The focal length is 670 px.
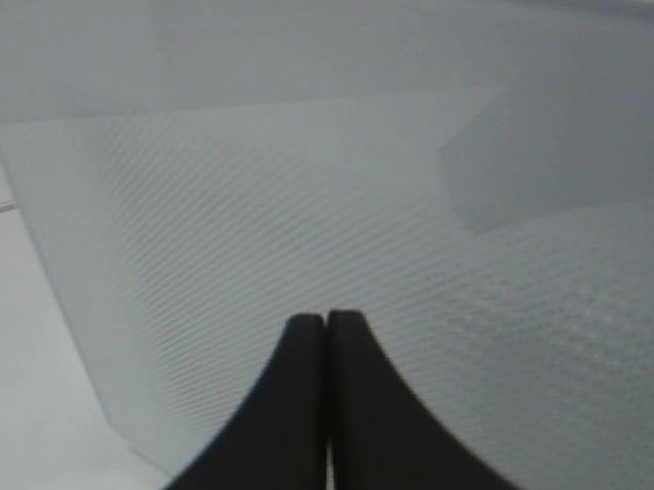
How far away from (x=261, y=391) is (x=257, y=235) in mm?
83

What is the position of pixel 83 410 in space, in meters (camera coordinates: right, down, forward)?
(-0.130, 0.088, 0.370)

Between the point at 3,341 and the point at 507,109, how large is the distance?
383mm

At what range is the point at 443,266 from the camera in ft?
0.47

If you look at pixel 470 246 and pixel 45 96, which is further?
pixel 45 96

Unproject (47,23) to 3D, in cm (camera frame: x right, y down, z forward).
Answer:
(-7.0, -5.6, 16.7)

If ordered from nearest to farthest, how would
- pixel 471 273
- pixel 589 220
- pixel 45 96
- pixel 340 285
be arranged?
pixel 589 220 → pixel 471 273 → pixel 340 285 → pixel 45 96

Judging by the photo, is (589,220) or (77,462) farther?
(77,462)

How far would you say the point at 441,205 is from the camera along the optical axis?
0.13m

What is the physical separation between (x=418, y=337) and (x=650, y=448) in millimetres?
52

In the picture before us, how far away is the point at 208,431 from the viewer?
261 mm

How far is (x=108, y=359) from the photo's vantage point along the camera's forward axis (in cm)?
27.1

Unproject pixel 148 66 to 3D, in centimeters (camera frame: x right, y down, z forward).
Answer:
(-4.2, -4.2, 15.6)

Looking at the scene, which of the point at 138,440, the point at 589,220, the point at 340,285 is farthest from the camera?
the point at 138,440

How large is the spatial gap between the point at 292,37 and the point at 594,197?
0.207 ft

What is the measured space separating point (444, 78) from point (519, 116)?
0.01 meters

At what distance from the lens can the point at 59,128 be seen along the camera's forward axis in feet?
0.63

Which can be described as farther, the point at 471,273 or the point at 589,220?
the point at 471,273

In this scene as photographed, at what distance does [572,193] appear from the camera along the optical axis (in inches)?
4.56

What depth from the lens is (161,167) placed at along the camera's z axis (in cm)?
17.7

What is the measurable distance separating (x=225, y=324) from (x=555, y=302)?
0.11 m

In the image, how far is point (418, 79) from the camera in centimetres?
12.0

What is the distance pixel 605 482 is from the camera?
6.11 inches
